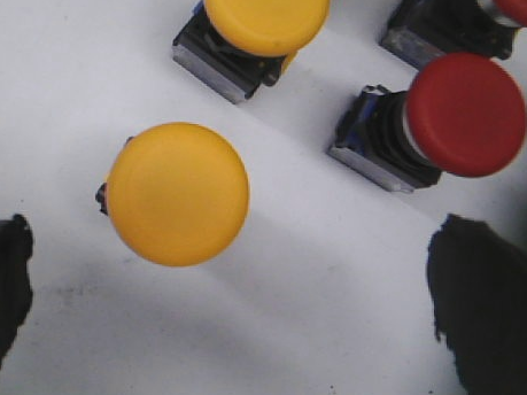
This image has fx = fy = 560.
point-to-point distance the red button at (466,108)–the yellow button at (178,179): 9 cm
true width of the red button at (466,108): 4 cm
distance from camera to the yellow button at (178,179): 15 cm
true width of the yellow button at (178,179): 4 cm
